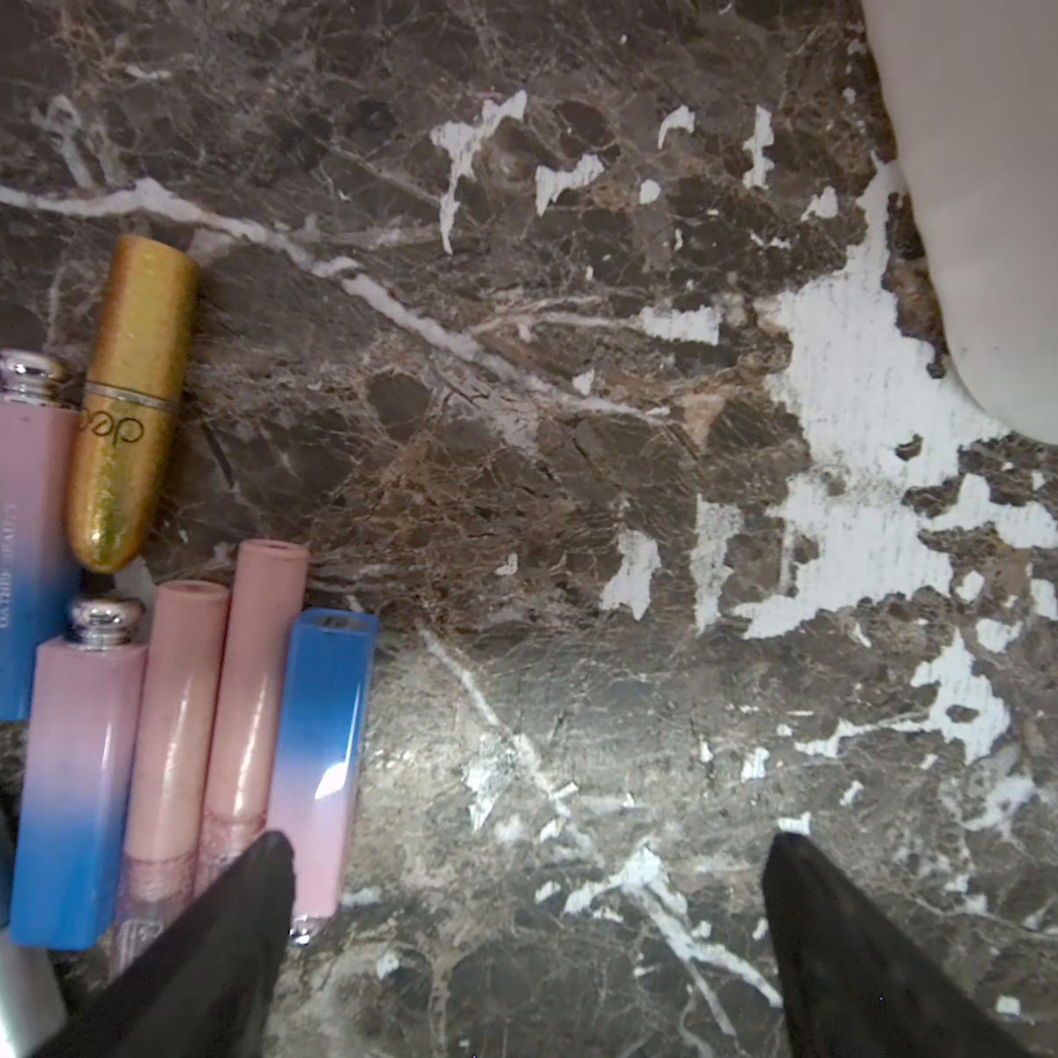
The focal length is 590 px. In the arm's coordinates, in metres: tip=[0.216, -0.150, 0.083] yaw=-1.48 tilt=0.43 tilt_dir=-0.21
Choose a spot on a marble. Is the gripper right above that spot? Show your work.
Marble: pixel (575, 372)
Spot straight below the gripper: (494, 700)
Offset right in the image ≈ 0.022 m
Offset up in the image ≈ 0.087 m
Image right, in the arm's axes = (cos(yaw), sin(yaw)) = (cos(-1.48), sin(-1.48)) = (0.091, -0.996)
Image up, in the arm's axes = (-sin(yaw), cos(yaw)) = (0.996, 0.091)
Move = offset right * image right + offset up * image up = 0.022 * (0.091, -0.996) + 0.087 * (0.996, 0.091) = (0.089, -0.014) m
Target = tip + move = (0.216, -0.150) + (0.089, -0.014) = (0.305, -0.164) m
Length of the move = sqrt(0.089^2 + (-0.014)^2) = 0.090 m
Lined up (within 0.02 m)? 0.090 >= 0.02, so no
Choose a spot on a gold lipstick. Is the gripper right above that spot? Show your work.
Gold lipstick: pixel (133, 383)
Spot straight below the gripper: (494, 700)
Offset right in the image ≈ -0.085 m
Offset up in the image ≈ 0.080 m
Image right, in the arm's axes = (cos(yaw), sin(yaw)) = (cos(-1.48), sin(-1.48)) = (0.091, -0.996)
Image up, in the arm's axes = (-sin(yaw), cos(yaw)) = (0.996, 0.091)
Move = offset right * image right + offset up * image up = -0.085 * (0.091, -0.996) + 0.080 * (0.996, 0.091) = (0.072, 0.092) m
Target = tip + move = (0.216, -0.150) + (0.072, 0.092) = (0.288, -0.058) m
Length of the move = sqrt(0.072^2 + 0.092^2) = 0.117 m
Lined up (within 0.02 m)? 0.117 >= 0.02, so no
